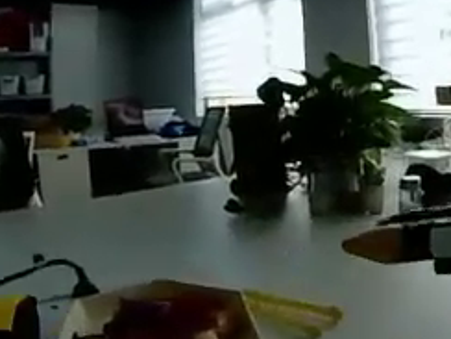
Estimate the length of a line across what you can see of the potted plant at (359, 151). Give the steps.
True size ≈ 33.6 cm
Endpoints: (324, 72), (381, 199)
Apparent size = √((381 - 324)² + (199 - 72)²) = 139 px
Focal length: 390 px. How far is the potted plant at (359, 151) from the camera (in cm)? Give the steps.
Depth = focal length × true size / apparent size = 390 × 33.6 / 139 = 94.3 cm
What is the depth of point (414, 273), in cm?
50.0
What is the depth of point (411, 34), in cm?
235.0
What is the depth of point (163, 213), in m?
0.899
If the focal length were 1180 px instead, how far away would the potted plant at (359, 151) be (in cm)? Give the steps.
Depth = focal length × true size / apparent size = 1180 × 33.6 / 139 = 285.2 cm
